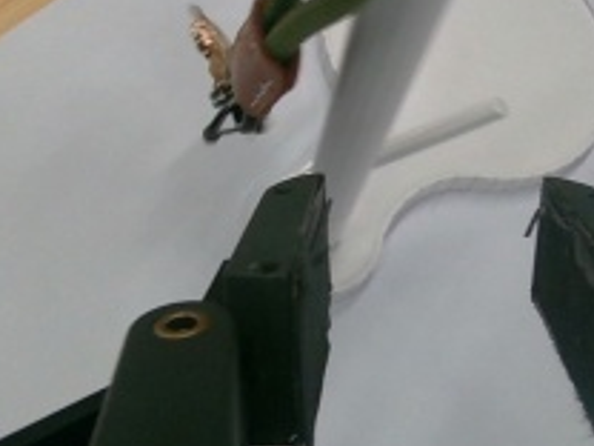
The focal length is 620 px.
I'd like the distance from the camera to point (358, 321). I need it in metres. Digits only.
0.279
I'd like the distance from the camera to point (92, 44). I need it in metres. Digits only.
0.315
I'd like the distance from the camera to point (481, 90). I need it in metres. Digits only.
0.316
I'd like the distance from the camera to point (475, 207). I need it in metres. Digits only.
0.306
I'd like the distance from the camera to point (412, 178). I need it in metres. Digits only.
0.293
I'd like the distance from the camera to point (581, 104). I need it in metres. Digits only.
0.320
